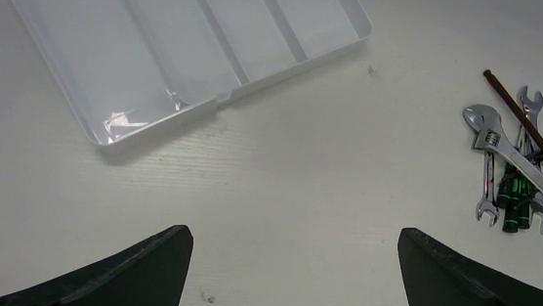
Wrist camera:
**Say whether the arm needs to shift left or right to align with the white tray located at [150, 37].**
left

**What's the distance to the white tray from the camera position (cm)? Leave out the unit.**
43.9

